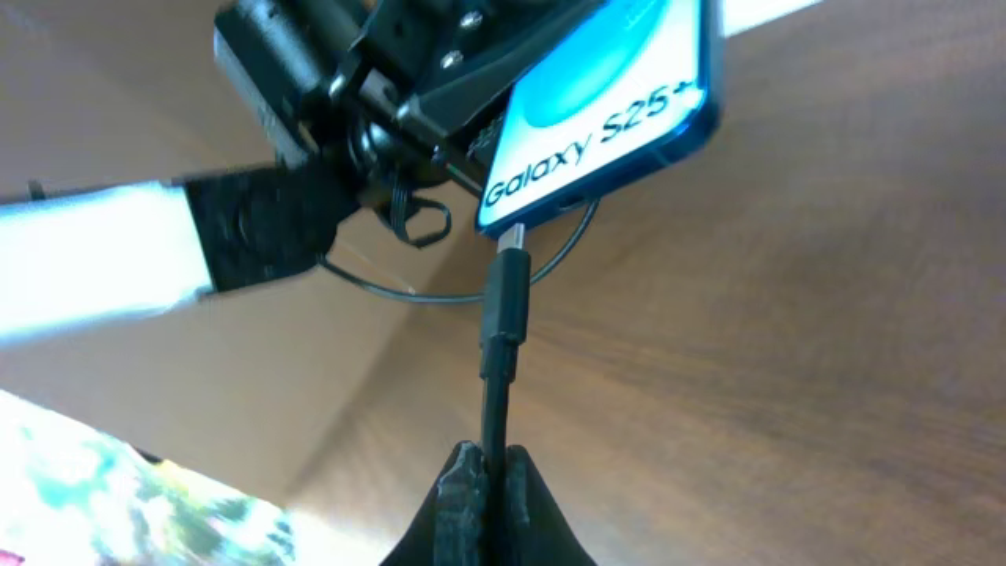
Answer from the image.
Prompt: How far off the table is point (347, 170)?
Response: about 261 millimetres

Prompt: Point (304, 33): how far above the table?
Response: about 317 millimetres

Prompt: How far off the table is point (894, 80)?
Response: about 0 millimetres

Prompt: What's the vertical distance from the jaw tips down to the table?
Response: about 226 millimetres

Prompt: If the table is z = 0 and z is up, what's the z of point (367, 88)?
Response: about 280 millimetres

